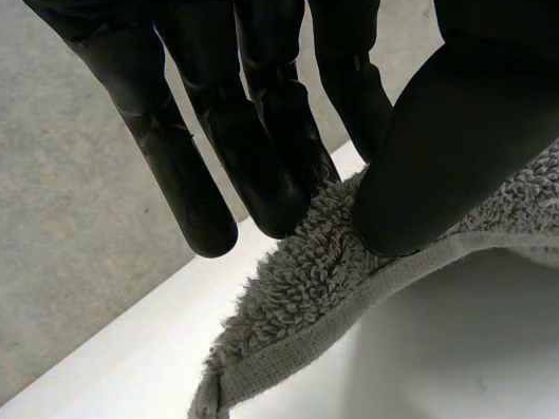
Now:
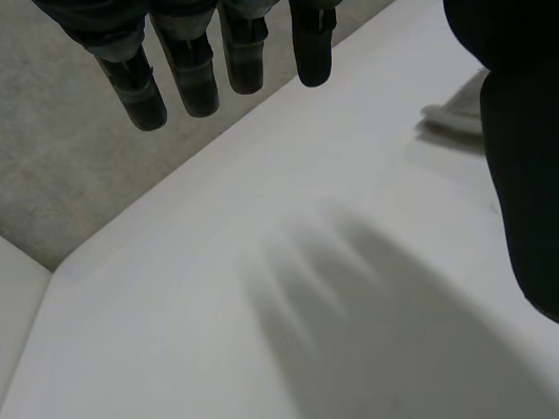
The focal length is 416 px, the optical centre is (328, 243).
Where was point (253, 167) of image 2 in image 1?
[213, 310]
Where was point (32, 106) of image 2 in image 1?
out of view
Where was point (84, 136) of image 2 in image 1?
[26, 280]
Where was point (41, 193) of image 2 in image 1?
out of view
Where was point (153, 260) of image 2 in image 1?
out of view
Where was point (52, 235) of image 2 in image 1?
out of view
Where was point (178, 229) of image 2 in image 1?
[127, 384]
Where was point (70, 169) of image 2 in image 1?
[5, 316]
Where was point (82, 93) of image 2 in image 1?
[31, 237]
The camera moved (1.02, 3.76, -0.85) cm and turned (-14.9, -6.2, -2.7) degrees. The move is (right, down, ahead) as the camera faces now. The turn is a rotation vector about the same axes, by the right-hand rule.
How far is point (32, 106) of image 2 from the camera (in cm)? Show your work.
Match in image 1: out of view, so can't triangulate
Depth by eye ≈ 54.8 cm
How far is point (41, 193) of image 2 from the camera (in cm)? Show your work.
Match in image 1: out of view, so can't triangulate
Depth by eye ≈ 59.3 cm
